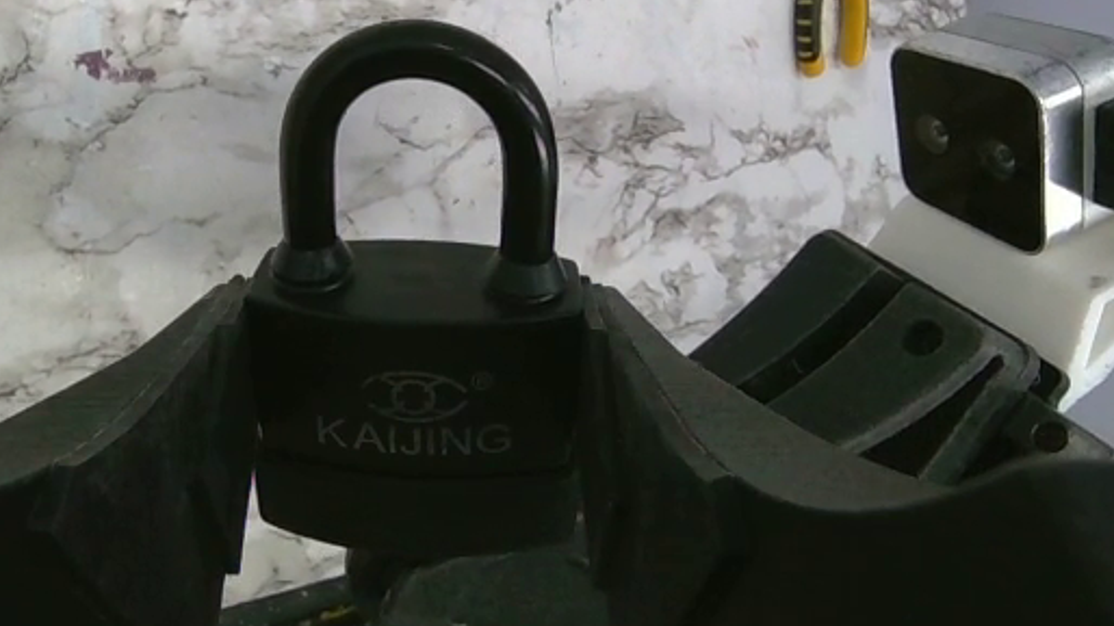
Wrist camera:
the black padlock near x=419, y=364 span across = 2.1 in.
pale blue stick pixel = Not in frame.
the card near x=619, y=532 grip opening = Not in frame.
